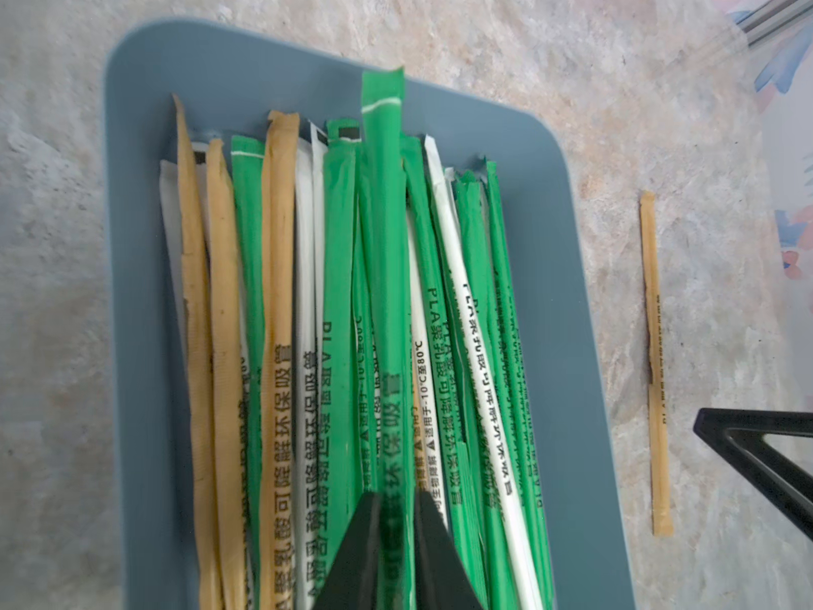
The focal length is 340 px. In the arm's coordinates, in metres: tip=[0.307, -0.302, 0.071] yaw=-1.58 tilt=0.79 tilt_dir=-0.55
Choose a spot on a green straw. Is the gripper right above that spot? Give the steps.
Green straw: pixel (528, 479)
Going straight down, the gripper lands at: (357, 473)
Gap right in the picture ≈ 0.090 m
Gap up in the picture ≈ -0.014 m
Picture right, in the arm's axes = (cos(yaw), sin(yaw)) = (cos(-1.58), sin(-1.58)) = (-0.009, -1.000)
Picture up, in the arm's axes = (-sin(yaw), cos(yaw)) = (1.000, -0.009)
Move = gap right * picture right + gap up * picture up = 0.090 * (-0.009, -1.000) + (-0.014) * (1.000, -0.009) = (-0.015, -0.090) m
Goal = tip + move = (0.307, -0.302) + (-0.015, -0.090) = (0.292, -0.392) m
Length of the move = sqrt((-0.015)^2 + (-0.090)^2) = 0.091 m
Lined up (within 0.02 m)? 0.091 >= 0.02, so no
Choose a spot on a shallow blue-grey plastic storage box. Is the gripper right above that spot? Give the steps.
Shallow blue-grey plastic storage box: pixel (237, 74)
Going straight down, the gripper lands at: (357, 473)
Gap right in the picture ≈ -0.049 m
Gap up in the picture ≈ 0.129 m
Picture right, in the arm's axes = (cos(yaw), sin(yaw)) = (cos(-1.58), sin(-1.58)) = (-0.009, -1.000)
Picture up, in the arm's axes = (-sin(yaw), cos(yaw)) = (1.000, -0.009)
Move = gap right * picture right + gap up * picture up = -0.049 * (-0.009, -1.000) + 0.129 * (1.000, -0.009) = (0.129, 0.048) m
Goal = tip + move = (0.307, -0.302) + (0.129, 0.048) = (0.436, -0.254) m
Length of the move = sqrt(0.129^2 + 0.048^2) = 0.138 m
Lined up (within 0.02 m)? 0.138 >= 0.02, so no
